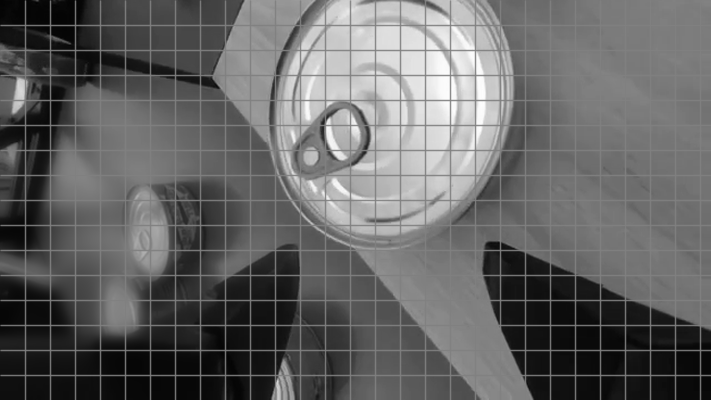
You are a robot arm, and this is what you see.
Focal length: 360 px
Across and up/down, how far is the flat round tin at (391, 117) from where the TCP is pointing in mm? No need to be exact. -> right by 1 mm / up by 40 mm
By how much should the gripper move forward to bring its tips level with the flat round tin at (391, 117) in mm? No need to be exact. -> about 21 mm
